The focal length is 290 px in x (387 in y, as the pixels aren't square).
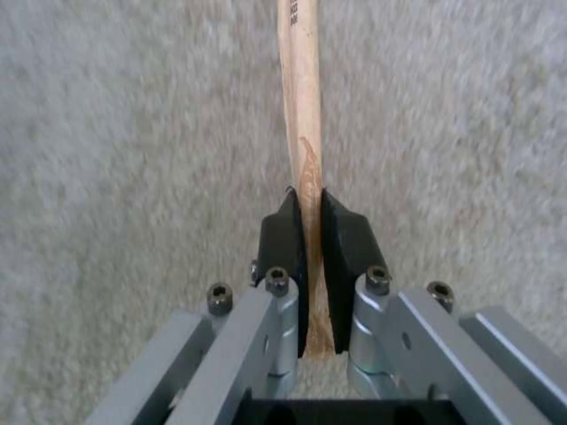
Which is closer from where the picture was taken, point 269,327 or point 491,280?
point 269,327

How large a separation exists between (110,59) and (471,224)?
19.9cm

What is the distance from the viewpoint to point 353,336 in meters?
0.095

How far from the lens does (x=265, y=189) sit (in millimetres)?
143

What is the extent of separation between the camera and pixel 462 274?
13.6 centimetres

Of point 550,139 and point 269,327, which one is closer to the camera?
point 269,327

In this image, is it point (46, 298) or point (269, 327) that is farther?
point (46, 298)

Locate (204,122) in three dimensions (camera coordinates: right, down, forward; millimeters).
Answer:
(-42, -35, 148)

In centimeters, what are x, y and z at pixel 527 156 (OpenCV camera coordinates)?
(12.4, -2.1, 14.4)

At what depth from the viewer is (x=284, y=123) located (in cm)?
14.8

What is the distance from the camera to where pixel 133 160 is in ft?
0.478

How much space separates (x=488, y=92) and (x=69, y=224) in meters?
0.222

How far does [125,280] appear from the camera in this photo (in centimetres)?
13.6

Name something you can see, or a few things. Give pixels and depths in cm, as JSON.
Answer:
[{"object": "wooden stick", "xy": [301, 88], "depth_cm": 13.1}, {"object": "floor", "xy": [118, 148], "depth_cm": 14.7}]

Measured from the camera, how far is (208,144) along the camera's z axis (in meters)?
0.147

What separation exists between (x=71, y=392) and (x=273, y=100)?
0.142 m

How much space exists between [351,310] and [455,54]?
12.7 cm

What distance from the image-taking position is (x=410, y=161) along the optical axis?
0.144 meters
